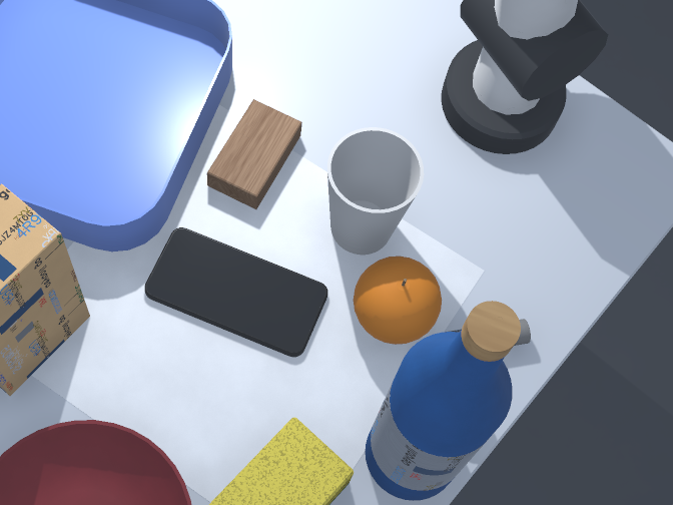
distance the cup at (371, 183) to the block at (254, 154) ... 105 millimeters
more remote of the spot at (436, 23) and the box at (2, 289) ... the spot at (436, 23)
distance from camera to the spot at (192, 150) ... 939 millimeters
distant one of the block at (254, 154), the bottle at (444, 404) ... the block
point-to-point distance the spot at (574, 249)–the bottle at (444, 404) ... 342 millimeters
